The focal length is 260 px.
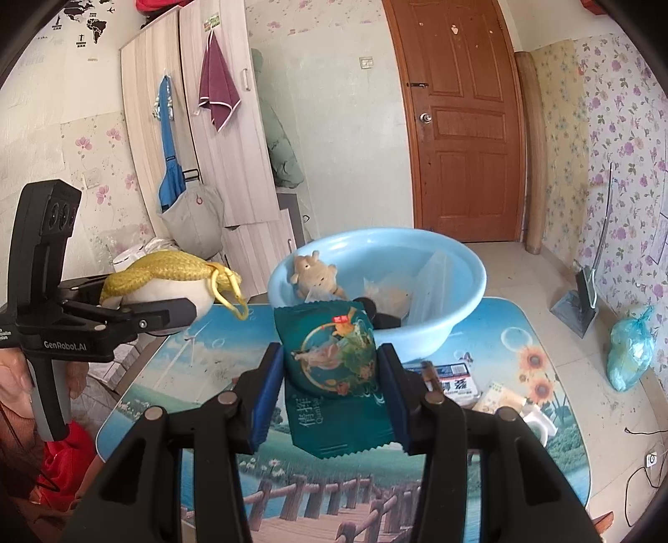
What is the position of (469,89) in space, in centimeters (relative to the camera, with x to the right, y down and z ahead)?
(87.9, -121.9, 109.4)

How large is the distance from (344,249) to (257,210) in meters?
0.712

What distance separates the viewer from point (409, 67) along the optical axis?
3.601ft

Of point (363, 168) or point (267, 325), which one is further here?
point (363, 168)

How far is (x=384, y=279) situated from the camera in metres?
0.386

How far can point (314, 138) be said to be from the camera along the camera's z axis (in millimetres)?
1429

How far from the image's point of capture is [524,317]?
0.963 ft

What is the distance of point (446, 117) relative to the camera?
1.237 m

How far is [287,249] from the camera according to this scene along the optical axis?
3.993 feet

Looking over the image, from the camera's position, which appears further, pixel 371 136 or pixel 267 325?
pixel 371 136

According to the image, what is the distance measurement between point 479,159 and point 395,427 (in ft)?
5.917

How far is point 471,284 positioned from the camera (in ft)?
0.802

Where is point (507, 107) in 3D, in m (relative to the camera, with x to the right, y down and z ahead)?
(1.173, -1.156, 1.095)

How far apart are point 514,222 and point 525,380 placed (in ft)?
5.999

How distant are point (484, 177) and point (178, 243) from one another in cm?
182.5

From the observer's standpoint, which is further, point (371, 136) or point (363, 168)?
point (363, 168)

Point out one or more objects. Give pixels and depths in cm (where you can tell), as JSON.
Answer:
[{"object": "light-blue plastic basin", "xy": [378, 284]}, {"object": "tissue pack", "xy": [453, 380], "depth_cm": 21.3}, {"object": "dark-green foil snack packet", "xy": [334, 367], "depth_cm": 10.5}]

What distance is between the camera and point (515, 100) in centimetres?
104.5
